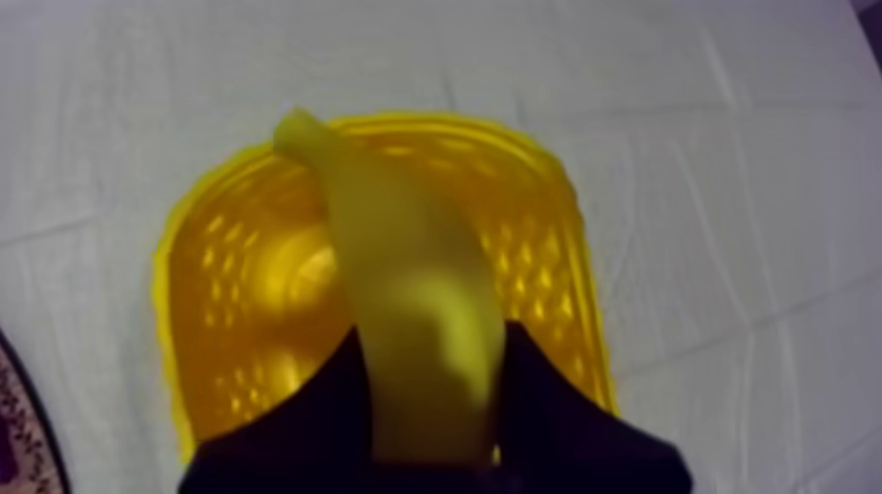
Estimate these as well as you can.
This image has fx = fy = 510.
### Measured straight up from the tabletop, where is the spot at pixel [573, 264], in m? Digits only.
0.093

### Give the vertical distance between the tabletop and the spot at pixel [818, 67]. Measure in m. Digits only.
0.000

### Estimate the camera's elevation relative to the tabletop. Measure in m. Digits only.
0.301

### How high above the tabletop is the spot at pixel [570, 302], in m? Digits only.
0.081

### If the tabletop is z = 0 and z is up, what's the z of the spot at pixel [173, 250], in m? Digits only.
0.107

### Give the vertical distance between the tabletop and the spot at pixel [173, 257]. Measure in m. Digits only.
0.107

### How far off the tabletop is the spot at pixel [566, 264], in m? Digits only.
0.086

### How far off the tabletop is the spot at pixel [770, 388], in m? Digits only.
0.000

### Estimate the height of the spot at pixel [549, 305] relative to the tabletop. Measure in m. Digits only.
0.065

